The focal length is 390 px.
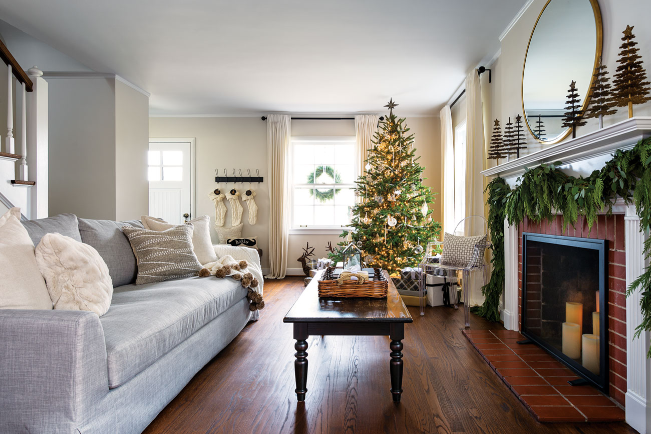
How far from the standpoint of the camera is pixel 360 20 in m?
3.21

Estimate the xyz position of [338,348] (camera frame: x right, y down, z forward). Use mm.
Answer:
(97, 964, 2857)

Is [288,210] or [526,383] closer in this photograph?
[526,383]

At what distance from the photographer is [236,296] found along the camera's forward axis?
2.92 meters

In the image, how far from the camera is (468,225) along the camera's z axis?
414 cm

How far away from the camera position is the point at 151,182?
251 inches

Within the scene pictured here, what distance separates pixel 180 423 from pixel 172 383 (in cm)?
21

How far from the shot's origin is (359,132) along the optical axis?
6.13 m

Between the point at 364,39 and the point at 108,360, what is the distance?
3.21m

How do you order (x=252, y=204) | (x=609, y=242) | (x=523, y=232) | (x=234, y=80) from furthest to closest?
(x=252, y=204) > (x=234, y=80) > (x=523, y=232) > (x=609, y=242)

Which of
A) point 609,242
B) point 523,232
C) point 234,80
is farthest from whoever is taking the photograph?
point 234,80

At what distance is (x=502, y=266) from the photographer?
3.38 metres

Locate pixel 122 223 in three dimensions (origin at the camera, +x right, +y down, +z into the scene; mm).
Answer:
(-1520, 51, 2936)

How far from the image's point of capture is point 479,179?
4.01 metres

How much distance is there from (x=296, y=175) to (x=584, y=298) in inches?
187

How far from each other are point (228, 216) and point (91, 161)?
2.17 m

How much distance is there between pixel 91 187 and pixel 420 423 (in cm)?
445

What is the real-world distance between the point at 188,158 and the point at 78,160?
75.5 inches

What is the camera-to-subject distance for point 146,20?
3236mm

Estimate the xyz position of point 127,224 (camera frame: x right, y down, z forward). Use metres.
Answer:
(-1.50, 0.06, 2.96)

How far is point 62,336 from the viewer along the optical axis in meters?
1.31

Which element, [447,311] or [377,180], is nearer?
[447,311]

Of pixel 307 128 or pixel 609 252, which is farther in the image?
pixel 307 128
